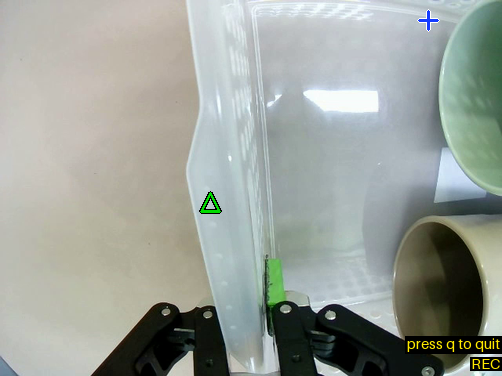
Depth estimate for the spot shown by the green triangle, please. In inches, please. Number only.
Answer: 3.1
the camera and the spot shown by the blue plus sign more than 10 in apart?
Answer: nope
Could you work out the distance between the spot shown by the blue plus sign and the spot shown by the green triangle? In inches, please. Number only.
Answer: 6.9
